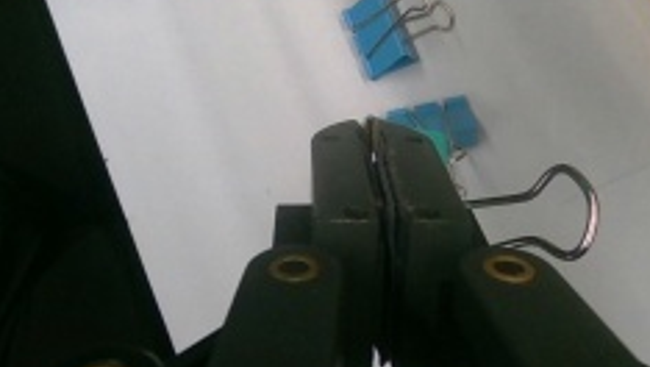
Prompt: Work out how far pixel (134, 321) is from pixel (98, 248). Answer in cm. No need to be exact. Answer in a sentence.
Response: Taking depth into account, pixel (134, 321) and pixel (98, 248) are 6 cm apart.

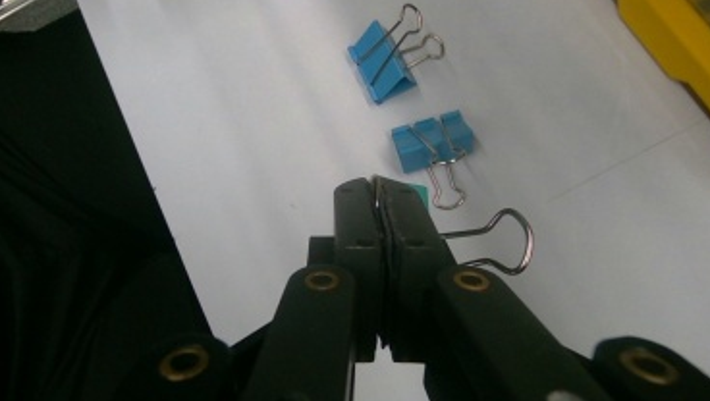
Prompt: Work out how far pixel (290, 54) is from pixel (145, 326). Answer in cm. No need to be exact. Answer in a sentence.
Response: Taking depth into account, pixel (290, 54) and pixel (145, 326) are 25 cm apart.

